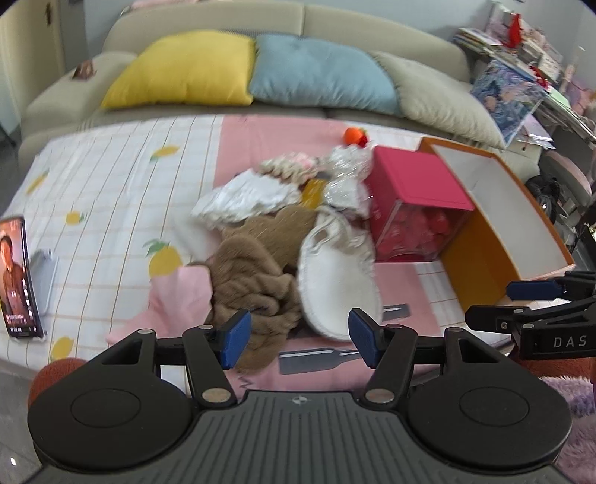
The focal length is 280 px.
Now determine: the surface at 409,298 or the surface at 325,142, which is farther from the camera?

the surface at 325,142

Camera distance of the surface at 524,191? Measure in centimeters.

roughly 39.5 centimeters

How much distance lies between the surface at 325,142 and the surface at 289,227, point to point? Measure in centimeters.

roughly 31.0 centimeters

